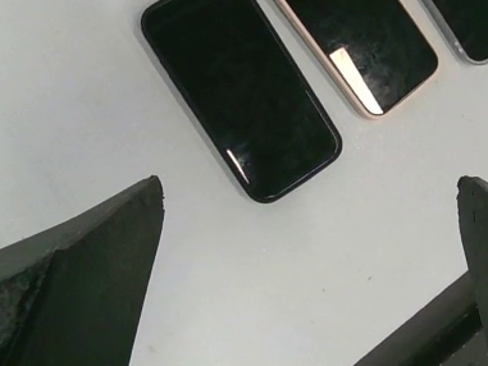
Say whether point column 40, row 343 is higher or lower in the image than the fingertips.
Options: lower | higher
lower
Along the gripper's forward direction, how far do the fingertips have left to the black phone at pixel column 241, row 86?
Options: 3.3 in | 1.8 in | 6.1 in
6.1 in
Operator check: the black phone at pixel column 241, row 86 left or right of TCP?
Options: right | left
left
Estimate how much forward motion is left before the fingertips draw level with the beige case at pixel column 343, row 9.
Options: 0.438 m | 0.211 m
0.211 m
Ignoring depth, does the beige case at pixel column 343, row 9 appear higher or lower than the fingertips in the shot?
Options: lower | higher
higher
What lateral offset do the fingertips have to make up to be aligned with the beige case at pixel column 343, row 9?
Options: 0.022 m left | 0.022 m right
0.022 m right
